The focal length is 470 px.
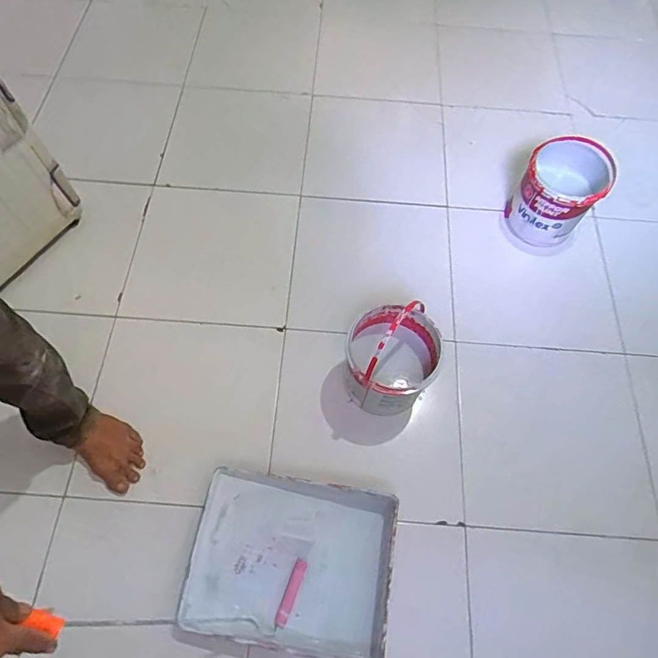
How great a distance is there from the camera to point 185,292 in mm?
1186

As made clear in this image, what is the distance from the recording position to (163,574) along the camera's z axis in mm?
887

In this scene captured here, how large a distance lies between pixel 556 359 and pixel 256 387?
0.706 meters

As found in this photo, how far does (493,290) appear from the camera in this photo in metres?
1.320

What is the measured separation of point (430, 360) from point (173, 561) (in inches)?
25.11

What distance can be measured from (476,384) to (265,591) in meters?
0.625

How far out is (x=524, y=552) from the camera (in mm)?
913

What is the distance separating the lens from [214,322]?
3.710ft

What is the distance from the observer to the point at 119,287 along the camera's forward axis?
1.171 metres

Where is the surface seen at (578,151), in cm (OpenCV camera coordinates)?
(61.0, -43.4, 114.5)

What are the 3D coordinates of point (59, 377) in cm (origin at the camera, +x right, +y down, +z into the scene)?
(-46.6, 8.4, 81.2)

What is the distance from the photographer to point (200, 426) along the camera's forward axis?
3.422 ft

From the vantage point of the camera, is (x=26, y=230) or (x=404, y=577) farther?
(x=26, y=230)

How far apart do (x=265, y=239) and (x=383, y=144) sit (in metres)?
0.680

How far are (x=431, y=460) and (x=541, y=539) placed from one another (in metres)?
0.252

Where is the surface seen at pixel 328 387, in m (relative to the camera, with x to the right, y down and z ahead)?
(-0.001, 0.132, 1.059)

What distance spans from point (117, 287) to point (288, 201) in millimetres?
495

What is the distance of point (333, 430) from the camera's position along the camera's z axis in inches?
40.11

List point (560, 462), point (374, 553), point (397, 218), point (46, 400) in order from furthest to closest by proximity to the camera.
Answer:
point (397, 218), point (560, 462), point (374, 553), point (46, 400)

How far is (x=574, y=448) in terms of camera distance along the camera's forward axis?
1009mm

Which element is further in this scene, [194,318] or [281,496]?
[194,318]

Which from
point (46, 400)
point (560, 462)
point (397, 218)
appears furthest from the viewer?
point (397, 218)

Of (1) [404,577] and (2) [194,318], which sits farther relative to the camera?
(2) [194,318]
